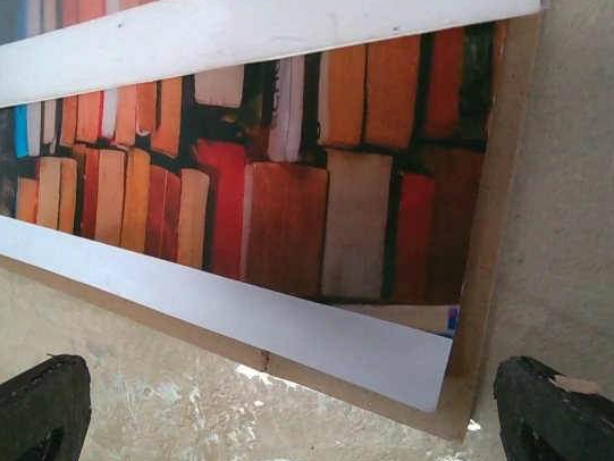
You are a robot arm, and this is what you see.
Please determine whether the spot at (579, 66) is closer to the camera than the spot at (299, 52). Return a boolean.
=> True
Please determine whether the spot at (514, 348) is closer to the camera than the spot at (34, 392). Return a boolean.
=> False
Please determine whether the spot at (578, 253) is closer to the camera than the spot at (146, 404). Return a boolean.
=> True
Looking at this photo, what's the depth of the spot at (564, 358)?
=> 0.095 m
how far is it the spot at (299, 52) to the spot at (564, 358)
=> 0.093 m
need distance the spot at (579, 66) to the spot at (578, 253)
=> 0.038 m
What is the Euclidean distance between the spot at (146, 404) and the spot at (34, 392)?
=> 0.091 m
